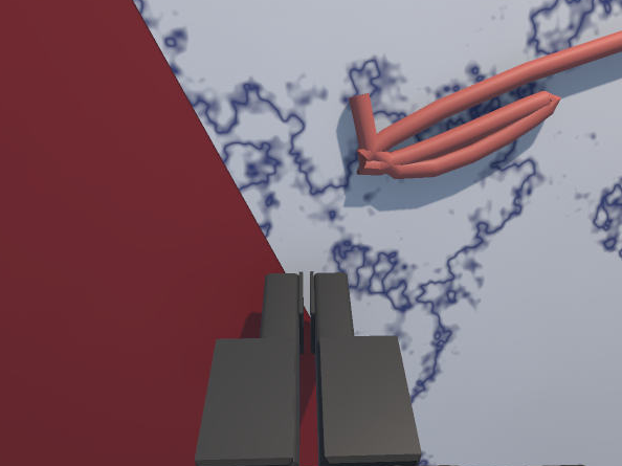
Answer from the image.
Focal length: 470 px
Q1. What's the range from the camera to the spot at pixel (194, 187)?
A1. 0.15 m

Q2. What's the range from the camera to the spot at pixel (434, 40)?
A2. 0.14 m

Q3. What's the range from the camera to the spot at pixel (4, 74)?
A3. 0.13 m

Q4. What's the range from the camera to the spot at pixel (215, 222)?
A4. 0.15 m

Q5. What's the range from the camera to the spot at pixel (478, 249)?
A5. 0.16 m

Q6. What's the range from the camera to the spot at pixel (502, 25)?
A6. 0.15 m

